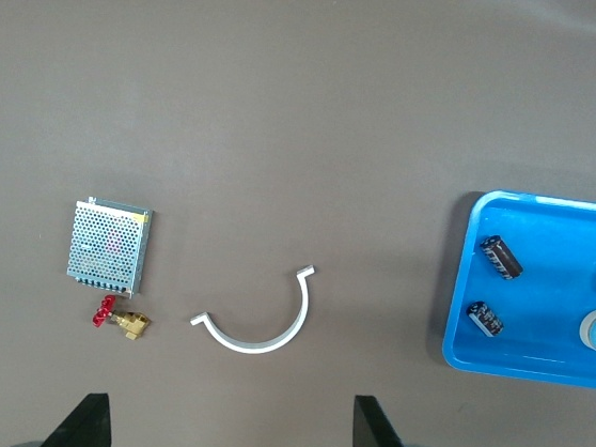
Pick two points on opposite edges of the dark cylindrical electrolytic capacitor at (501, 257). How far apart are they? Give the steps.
Actual span ≈ 6.7 cm
Edges: (487, 238), (515, 276)
Span in the image = √((515 - 487)² + (276 - 238)²) = 47 px
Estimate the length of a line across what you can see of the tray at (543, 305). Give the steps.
Actual span ≈ 26.1 cm
Edges: (517, 376), (541, 196)
Span in the image = √((541 - 517)² + (376 - 196)²) = 182 px
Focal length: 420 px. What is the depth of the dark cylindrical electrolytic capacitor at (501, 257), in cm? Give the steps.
Depth = focal length · actual span / span in the image = 420 · 6.7 / 47 = 59.9 cm
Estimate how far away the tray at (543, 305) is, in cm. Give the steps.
Depth = focal length · actual span / span in the image = 420 · 26.1 / 182 = 60.2 cm
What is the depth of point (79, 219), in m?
0.59
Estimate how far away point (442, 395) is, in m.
0.64
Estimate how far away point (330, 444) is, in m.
0.66
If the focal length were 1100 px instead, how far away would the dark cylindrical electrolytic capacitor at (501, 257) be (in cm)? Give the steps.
Depth = focal length · actual span / span in the image = 1100 · 6.7 / 47 = 156.8 cm
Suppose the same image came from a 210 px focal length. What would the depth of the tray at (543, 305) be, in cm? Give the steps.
Depth = focal length · actual span / span in the image = 210 · 26.1 / 182 = 30.1 cm
